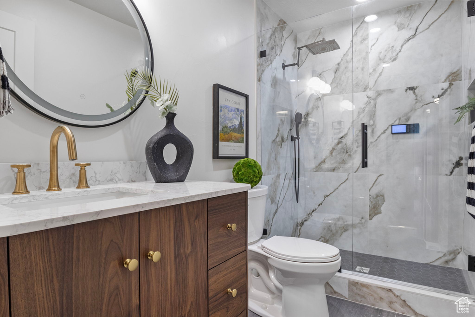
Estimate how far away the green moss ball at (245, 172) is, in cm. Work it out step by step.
Edges: (232, 172), (262, 172)
Physical span ≈ 20.7 cm
Apparent span = 262 - 232 = 30 px
Focal length ≈ 270 px
Distance from the camera = focal length · physical span / apparent span = 270 · 20.7 / 30 = 186.3 cm
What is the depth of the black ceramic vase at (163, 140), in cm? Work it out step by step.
Edges: (169, 112), (169, 182)
Physical span ≈ 33.1 cm
Apparent span = 182 - 112 = 70 px
Distance from the camera = focal length · physical span / apparent span = 270 · 33.1 / 70 = 127.7 cm
